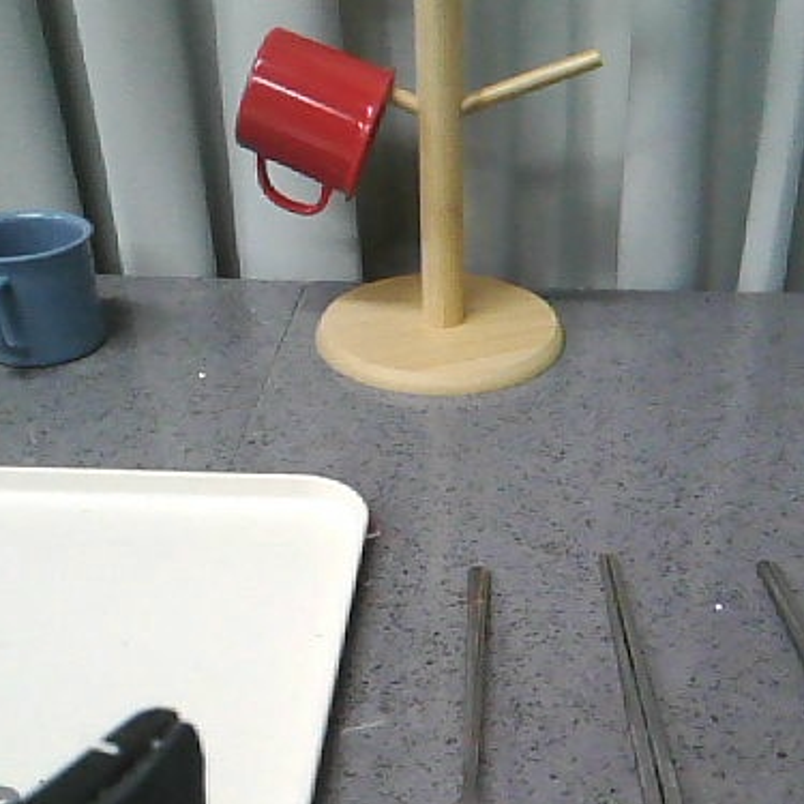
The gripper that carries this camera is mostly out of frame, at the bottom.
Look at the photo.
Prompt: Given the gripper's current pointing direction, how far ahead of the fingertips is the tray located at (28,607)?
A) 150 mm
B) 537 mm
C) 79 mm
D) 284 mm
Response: D

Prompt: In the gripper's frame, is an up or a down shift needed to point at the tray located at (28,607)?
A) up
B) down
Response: B

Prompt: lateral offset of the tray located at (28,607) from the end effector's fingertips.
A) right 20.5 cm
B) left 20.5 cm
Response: B

